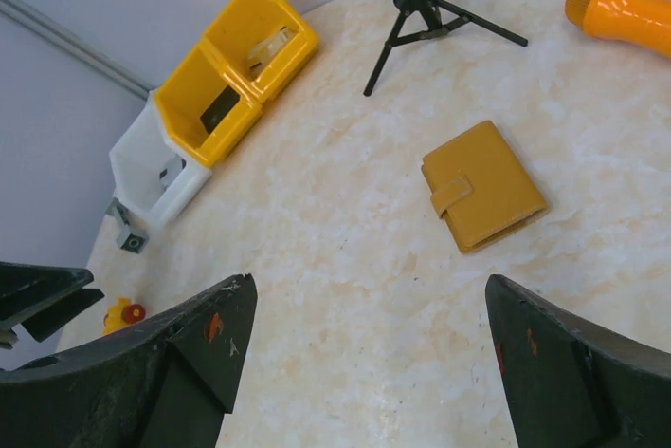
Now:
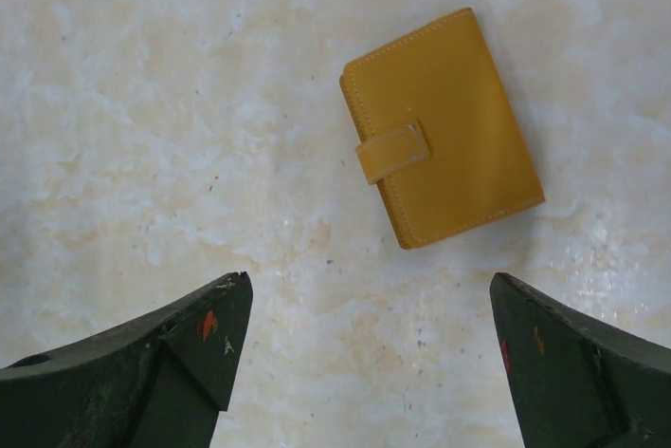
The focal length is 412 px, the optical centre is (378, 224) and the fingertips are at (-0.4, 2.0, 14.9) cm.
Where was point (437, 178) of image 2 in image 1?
[478, 203]
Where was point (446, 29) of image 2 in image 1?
[477, 131]
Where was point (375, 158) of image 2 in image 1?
[441, 199]
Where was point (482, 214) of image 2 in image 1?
[507, 218]
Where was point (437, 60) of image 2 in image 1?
[473, 145]
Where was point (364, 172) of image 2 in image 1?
[435, 210]
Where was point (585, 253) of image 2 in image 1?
[586, 239]
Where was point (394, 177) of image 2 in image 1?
[452, 207]
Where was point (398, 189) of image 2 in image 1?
[455, 215]
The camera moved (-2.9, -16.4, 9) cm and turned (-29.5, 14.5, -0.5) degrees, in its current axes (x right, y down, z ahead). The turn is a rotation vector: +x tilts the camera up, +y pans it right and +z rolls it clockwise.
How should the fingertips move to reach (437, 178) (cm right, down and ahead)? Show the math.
Same point in image 1: (478, 203)
Lens distortion: small
With the camera's turn undone = (478, 203) rotated by (29.5, -14.5, 0.5) degrees = (379, -33)
Disparity in y = -33 − 178 = -211 px
Pixels from centre = -33 − 224 = -257 px
Depth = (focal length × move down − pixels from centre × move ahead) / disparity = (412 × (-16.4) − (-257) × 9) / (-211) = (-6756.8 − (-2313)) / (-211) = -4443.8 / (-211) = 21.1 cm
Right of the camera = (x − centre x) × depth / focal length = (437 − 378) × 21.1 / 412 = 3.0 cm
Down from the camera = (y − centre y) × depth / focal length = (178 − 224) × 21.1 / 412 = -2.4 cm
Offset = (right, down, depth) − fingertips = (3.0, -2.4, 21.1) − (-0.4, 2.0, 14.9) = (3.4, -4.4, 6.2) cm
Would closing now pinch that exact spot? no
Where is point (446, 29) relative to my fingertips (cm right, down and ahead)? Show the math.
Same point in image 1: (477, 131)
Lens distortion: small
With the camera's turn undone = (477, 131) rotated by (29.5, -14.5, 0.5) degrees = (384, -141)
Disparity in y = -141 − 29 = -170 px
Pixels from centre = -141 − 224 = -365 px
Depth = (focal length × move down − pixels from centre × move ahead) / disparity = (412 × (-16.4) − (-365) × 9) / (-170) = (-6756.8 − (-3285)) / (-170) = -3471.8 / (-170) = 20.4 cm
Right of the camera = (x − centre x) × depth / focal length = (446 − 378) × 20.4 / 412 = 3.4 cm
Down from the camera = (y − centre y) × depth / focal length = (29 − 224) × 20.4 / 412 = -9.7 cm
Offset = (right, down, depth) − fingertips = (3.4, -9.7, 20.4) − (-0.4, 2.0, 14.9) = (3.8, -11.7, 5.5) cm
Would closing now pinch that exact spot? no
